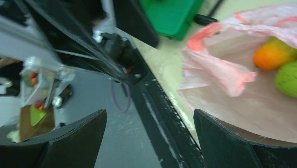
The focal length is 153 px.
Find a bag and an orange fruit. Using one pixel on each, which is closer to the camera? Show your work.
Bag: pixel (224, 73), depth ≈ 22.9 cm
Orange fruit: pixel (273, 54), depth ≈ 28.2 cm
Depths: 22.9 < 28.2
Answer: bag
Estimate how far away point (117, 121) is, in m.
0.54
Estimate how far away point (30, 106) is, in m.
1.49
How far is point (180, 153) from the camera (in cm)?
38.2
